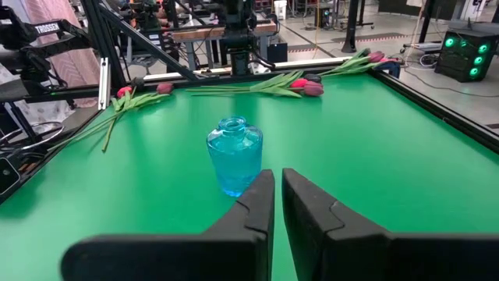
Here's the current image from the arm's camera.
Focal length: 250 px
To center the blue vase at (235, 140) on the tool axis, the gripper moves 2.7 cm left and 4.9 cm down.
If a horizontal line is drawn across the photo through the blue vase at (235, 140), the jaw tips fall below it.
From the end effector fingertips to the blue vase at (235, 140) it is 18.5 cm.
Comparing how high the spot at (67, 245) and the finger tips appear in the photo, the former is lower.
